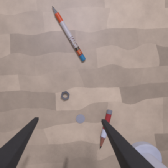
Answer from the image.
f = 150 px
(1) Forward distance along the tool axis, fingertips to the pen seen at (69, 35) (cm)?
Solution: 20.6
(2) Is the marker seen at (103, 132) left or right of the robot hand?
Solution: right
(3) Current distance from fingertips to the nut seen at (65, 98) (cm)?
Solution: 19.2
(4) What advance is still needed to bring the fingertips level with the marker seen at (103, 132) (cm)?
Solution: 18.2
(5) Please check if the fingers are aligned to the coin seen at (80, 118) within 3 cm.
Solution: No
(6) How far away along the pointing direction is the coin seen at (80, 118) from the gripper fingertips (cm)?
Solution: 19.1
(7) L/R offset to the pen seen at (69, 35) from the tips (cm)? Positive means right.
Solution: -0.4
